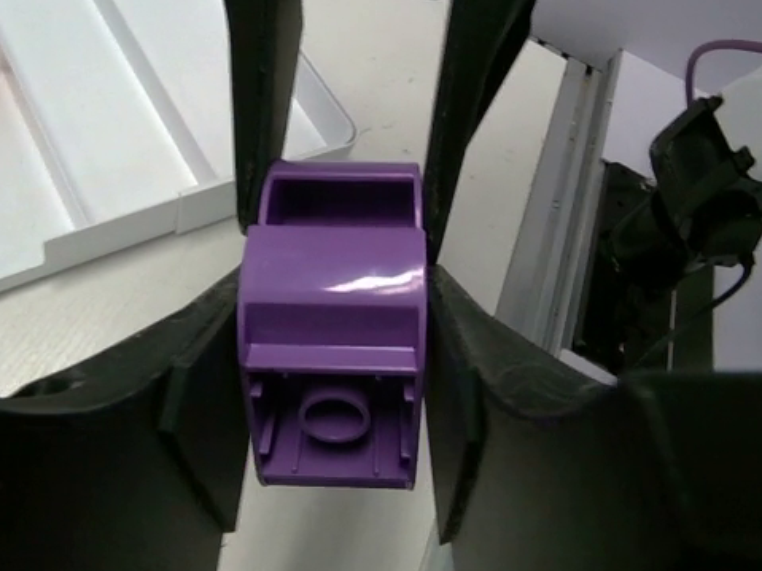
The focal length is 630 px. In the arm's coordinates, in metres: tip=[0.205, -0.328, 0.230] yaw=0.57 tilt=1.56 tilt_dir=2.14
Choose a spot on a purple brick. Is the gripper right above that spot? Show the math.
Purple brick: pixel (331, 295)
Going straight down, the gripper lands at: (341, 276)
Gap right in the picture ≈ -0.009 m
Gap up in the picture ≈ -0.021 m
Picture right, in the arm's axes = (cos(yaw), sin(yaw)) = (cos(0.57), sin(0.57)) = (0.842, 0.540)
Picture up, in the arm's axes = (-sin(yaw), cos(yaw)) = (-0.540, 0.842)
Move = gap right · picture right + gap up · picture up = -0.009 · (0.842, 0.540) + (-0.021) · (-0.540, 0.842) = (0.004, -0.023) m
Target = tip + move = (0.205, -0.328) + (0.004, -0.023) = (0.209, -0.351) m
Length of the move = √(0.004² + (-0.023)²) = 0.023 m
Lined up (within 0.02 m)? 0.023 ≥ 0.02, so no
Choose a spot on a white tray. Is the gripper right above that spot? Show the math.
White tray: pixel (86, 148)
Going straight down, the gripper lands at: (341, 276)
Gap right in the picture ≈ -0.114 m
Gap up in the picture ≈ 0.196 m
Picture right, in the arm's axes = (cos(yaw), sin(yaw)) = (cos(0.57), sin(0.57)) = (0.842, 0.540)
Picture up, in the arm's axes = (-sin(yaw), cos(yaw)) = (-0.540, 0.842)
Move = gap right · picture right + gap up · picture up = -0.114 · (0.842, 0.540) + 0.196 · (-0.540, 0.842) = (-0.202, 0.103) m
Target = tip + move = (0.205, -0.328) + (-0.202, 0.103) = (0.003, -0.225) m
Length of the move = √((-0.202)² + 0.103²) = 0.227 m
Lined up (within 0.02 m)? 0.227 ≥ 0.02, so no
